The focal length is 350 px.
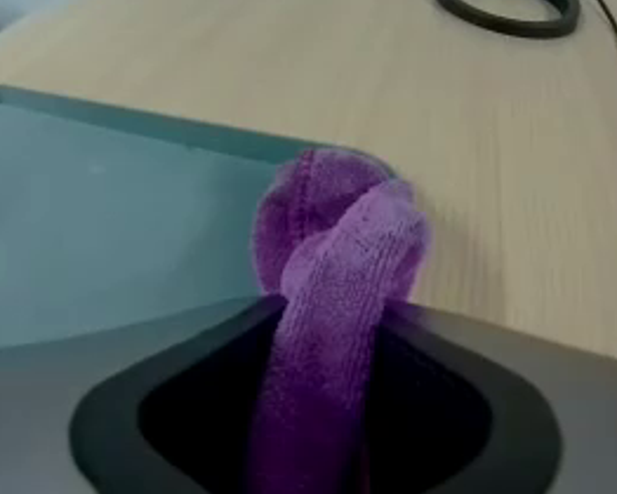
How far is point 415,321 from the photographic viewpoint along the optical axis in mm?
90

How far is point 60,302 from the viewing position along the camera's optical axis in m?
0.14

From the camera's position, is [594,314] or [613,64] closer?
[594,314]

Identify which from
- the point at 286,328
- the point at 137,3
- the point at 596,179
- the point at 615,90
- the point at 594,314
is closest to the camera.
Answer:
the point at 286,328

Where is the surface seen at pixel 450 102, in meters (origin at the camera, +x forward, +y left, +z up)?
(0.188, -0.086, 0.082)

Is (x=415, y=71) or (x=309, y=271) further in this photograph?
(x=415, y=71)

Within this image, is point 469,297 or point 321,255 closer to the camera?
point 321,255

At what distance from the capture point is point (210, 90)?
205 millimetres

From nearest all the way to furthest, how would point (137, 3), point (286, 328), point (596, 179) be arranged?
point (286, 328) < point (596, 179) < point (137, 3)

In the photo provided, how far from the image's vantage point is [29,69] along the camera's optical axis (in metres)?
0.23

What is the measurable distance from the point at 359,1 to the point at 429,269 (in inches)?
9.77

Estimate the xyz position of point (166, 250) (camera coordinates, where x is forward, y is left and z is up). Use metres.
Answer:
(0.154, 0.062, -0.003)

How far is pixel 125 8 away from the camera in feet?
0.90

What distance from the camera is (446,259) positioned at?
0.14 metres

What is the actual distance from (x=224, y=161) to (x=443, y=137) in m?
0.12

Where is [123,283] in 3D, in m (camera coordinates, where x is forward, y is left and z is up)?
(0.148, 0.078, -0.018)

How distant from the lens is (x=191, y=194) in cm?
16.7

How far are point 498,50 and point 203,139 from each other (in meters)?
0.22

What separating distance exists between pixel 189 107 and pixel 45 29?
0.24 metres

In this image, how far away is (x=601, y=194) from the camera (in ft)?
0.49

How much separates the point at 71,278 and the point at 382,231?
0.14m

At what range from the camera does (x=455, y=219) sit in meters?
0.15

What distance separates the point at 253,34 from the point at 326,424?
255 millimetres
